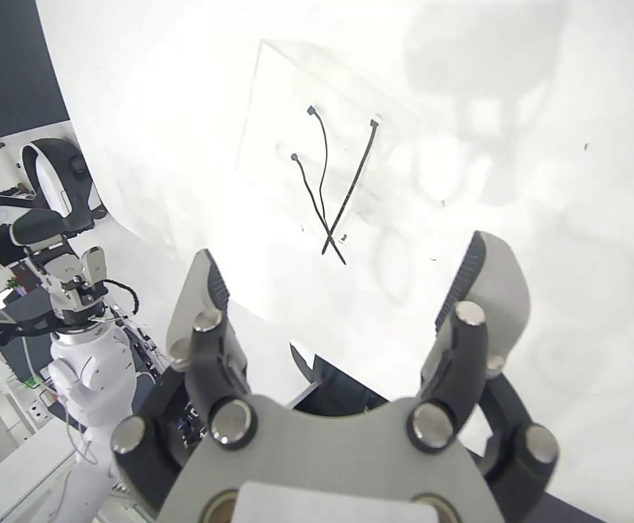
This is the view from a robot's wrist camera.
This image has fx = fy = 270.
**Work out how far pixel (568,317) is from the camera's viewpoint.
A) 75 millimetres B) 253 millimetres C) 169 millimetres D) 113 millimetres**
C

**In this picture, how far from the camera is pixel (287,242)?
A) 278 millimetres B) 169 millimetres**
A

**Pixel (615,450) is how far from pixel (308,114)?
A) 848 millimetres B) 245 millimetres C) 561 millimetres D) 371 millimetres**
D

